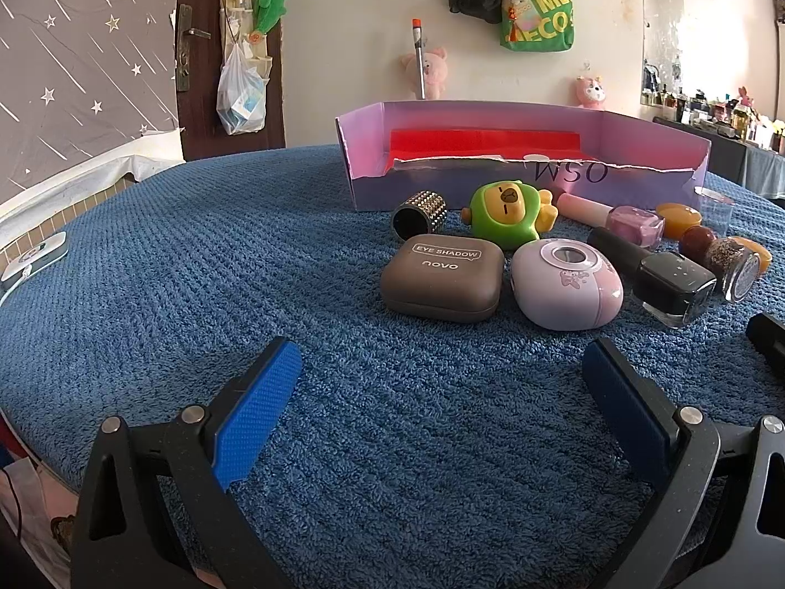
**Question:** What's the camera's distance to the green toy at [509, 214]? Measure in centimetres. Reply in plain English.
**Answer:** Along the camera's viewing axis, the green toy at [509, 214] is 17.5 cm out.

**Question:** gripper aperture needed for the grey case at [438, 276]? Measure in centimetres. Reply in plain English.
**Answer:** To grasp the grey case at [438, 276], the gripper must open about 4.7 cm.

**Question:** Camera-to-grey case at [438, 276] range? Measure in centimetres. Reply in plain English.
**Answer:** The grey case at [438, 276] has a depth from the camera of 13.2 cm.

